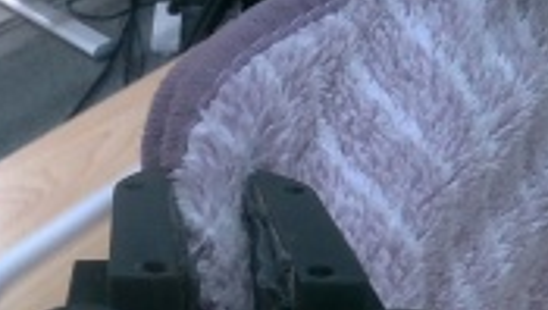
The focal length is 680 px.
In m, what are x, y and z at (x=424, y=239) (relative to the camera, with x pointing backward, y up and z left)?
(-0.139, -0.017, -0.029)

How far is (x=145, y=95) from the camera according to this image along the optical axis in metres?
0.518

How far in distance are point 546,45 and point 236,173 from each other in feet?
0.272

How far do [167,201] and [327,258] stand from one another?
0.081 feet

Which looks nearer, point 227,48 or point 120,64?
point 227,48

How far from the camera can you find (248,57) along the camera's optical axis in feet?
0.365

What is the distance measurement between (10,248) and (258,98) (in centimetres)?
32.6

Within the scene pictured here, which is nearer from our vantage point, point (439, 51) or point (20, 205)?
point (439, 51)

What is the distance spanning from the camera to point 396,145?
13.2cm

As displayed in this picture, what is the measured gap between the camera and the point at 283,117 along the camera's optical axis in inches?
4.55

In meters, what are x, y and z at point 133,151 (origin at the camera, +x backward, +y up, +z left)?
(-0.469, 0.002, 0.099)

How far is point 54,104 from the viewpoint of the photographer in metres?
1.559

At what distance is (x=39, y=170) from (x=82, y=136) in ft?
0.146

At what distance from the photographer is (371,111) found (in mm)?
129

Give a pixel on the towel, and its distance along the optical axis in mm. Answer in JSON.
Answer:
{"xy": [424, 126], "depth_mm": 136}

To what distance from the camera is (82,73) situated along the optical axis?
5.458 ft

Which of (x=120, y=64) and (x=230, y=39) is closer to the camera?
(x=230, y=39)

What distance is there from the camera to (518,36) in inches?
6.01
